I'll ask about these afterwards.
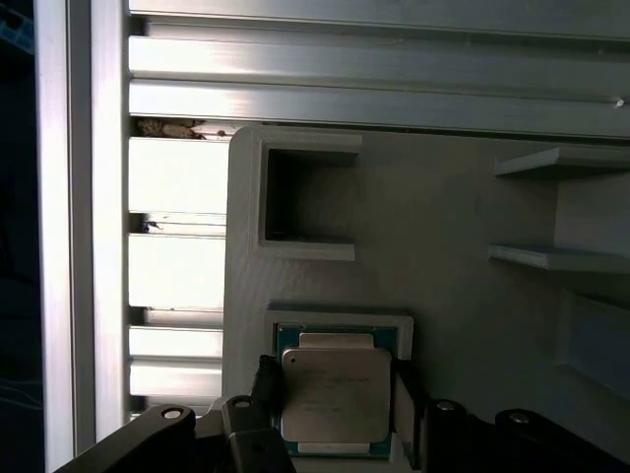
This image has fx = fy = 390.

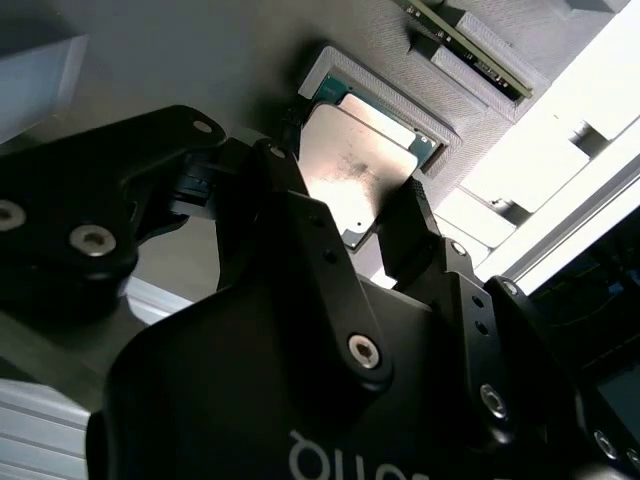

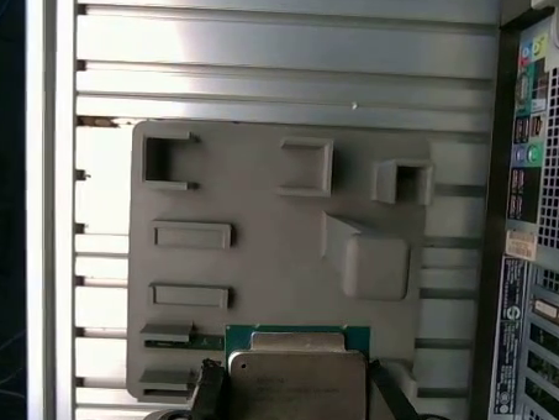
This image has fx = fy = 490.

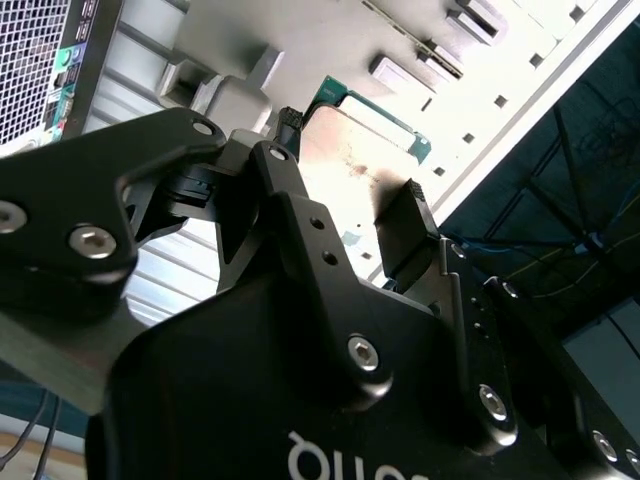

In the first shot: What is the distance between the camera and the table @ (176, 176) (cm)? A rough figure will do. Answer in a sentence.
It's 16 cm away.
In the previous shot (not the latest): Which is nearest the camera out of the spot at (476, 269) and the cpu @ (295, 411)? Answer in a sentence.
The cpu @ (295, 411) is in front.
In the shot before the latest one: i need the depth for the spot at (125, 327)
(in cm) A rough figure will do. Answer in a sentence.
That's 37 cm.
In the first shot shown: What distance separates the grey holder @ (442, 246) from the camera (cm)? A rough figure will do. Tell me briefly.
16 cm or so.
